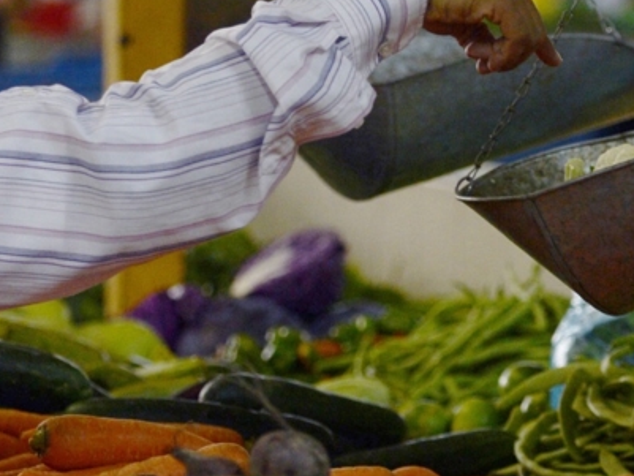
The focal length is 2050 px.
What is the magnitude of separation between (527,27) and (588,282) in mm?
331

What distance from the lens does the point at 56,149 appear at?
6.35 feet

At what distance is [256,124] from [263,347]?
2801mm

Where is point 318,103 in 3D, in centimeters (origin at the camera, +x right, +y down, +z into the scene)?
(0, -13, 198)

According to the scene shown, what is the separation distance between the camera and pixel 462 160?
10.2 ft

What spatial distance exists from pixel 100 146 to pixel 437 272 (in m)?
3.35

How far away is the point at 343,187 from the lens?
3105 mm

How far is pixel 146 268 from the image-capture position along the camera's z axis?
201 inches

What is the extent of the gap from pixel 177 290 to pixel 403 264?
0.67m

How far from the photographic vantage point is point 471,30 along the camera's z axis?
2266 mm

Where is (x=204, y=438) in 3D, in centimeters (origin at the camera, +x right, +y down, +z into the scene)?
(-17, 30, 308)

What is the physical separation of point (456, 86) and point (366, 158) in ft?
0.59

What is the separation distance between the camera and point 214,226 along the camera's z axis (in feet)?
6.57

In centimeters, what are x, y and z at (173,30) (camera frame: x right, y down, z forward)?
(-34, -49, 483)

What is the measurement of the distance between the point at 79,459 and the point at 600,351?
105 centimetres

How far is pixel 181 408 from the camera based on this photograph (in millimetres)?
3252

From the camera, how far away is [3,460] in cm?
314

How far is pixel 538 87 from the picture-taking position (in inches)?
120
